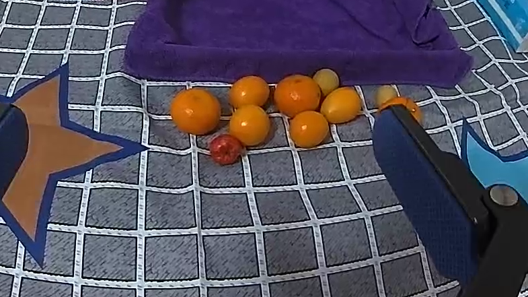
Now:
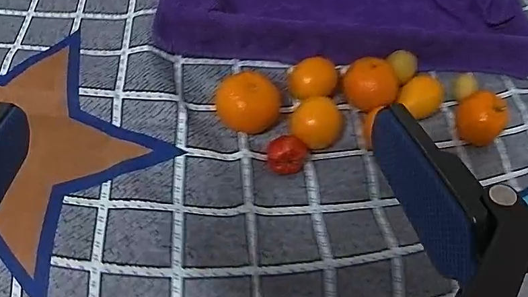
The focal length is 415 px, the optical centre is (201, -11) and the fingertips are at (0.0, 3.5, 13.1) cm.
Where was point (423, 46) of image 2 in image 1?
[347, 64]
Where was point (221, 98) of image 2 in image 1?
[174, 109]
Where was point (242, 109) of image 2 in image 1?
[190, 115]
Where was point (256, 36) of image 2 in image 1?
[203, 61]
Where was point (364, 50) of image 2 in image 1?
[295, 69]
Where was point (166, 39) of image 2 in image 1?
[133, 67]
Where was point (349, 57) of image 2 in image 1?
[280, 76]
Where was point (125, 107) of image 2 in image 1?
[103, 117]
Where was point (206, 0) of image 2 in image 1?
[163, 36]
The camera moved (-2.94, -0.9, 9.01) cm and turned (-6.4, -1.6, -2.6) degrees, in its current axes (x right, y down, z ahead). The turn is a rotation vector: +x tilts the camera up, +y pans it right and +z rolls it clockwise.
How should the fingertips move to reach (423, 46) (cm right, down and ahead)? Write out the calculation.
In image 1: (347, 64)
Lens distortion: too large to triangulate
Depth by eye ≈ 29.6 cm
Right of the camera ≈ 17.8 cm
Down from the camera ≈ 4.6 cm
Offset = (right, down, depth) − fingertips = (17.8, 4.6, 29.6) − (0.0, 3.5, 13.1) = (17.8, 1.1, 16.5) cm
Between the fingers? no
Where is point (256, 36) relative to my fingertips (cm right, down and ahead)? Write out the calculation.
In image 1: (203, 61)
Lens distortion: small
With the camera's turn undone = (203, 61) rotated by (6.4, 1.6, 2.6) degrees = (212, 14)
Shift in x = 212 − 256 = -44 px
Pixels from centre = 212 − 201 = 11 px
Depth = (focal length × move right − pixels from centre × move ahead) / shift = (415 × (-2.94) − 11 × 9.01) / (-44) = (-1220.1 − 99.11) / (-44) = -1319.21 / (-44) = 30.0 cm
Right of the camera = (x − centre x) × depth / focal length = (256 − 201) × 30.0 / 415 = 4.0 cm
Down from the camera = (y − centre y) × depth / focal length = (36 − (-11)) × 30.0 / 415 = 3.4 cm
Offset = (right, down, depth) − fingertips = (4.0, 3.4, 30.0) − (0.0, 3.5, 13.1) = (4.0, -0.1, 16.9) cm
Between the fingers? no
